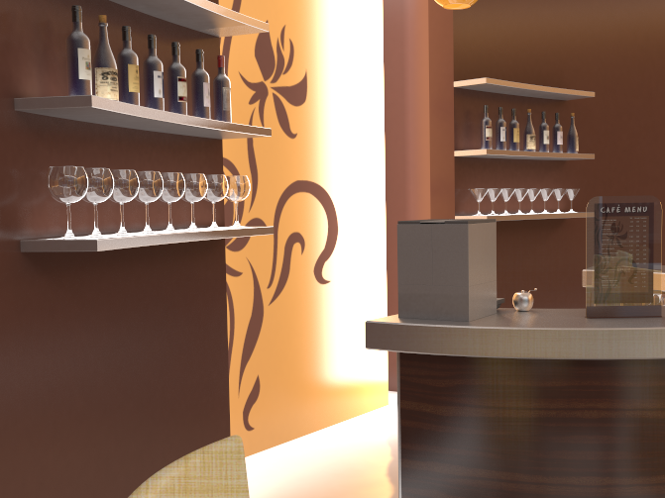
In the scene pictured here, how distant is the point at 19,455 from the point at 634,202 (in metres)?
2.13

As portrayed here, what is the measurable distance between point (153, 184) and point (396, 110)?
3.97 metres

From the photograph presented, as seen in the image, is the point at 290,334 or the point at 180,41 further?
the point at 290,334

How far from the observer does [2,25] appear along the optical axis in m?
2.59

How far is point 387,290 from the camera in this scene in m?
6.96

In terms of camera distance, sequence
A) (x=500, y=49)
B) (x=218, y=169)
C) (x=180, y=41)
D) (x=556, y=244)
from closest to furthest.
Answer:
(x=180, y=41), (x=218, y=169), (x=500, y=49), (x=556, y=244)

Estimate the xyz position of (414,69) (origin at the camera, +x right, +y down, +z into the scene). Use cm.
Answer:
(63, -137, 672)

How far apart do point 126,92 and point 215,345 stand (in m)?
1.29

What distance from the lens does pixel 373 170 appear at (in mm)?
6296

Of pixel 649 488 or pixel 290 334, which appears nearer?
pixel 649 488

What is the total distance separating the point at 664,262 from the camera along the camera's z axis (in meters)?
7.17

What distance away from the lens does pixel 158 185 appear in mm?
3133

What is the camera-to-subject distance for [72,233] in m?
2.71

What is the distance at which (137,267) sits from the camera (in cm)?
335

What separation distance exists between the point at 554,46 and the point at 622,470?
429 cm

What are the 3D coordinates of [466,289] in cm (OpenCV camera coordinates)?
(45, 14, 294)

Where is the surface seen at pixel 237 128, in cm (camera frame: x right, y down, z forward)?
(-38, -49, 356)

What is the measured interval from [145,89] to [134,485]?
147 cm

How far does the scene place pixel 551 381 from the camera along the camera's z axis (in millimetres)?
2811

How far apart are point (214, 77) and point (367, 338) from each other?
1.49 meters

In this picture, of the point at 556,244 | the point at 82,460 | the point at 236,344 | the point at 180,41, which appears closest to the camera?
the point at 82,460

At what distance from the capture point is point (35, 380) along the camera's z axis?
8.96 feet
